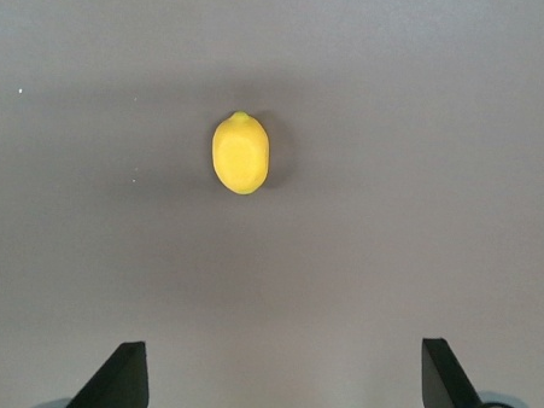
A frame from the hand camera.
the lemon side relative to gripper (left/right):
Left
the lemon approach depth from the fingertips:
33.3 cm
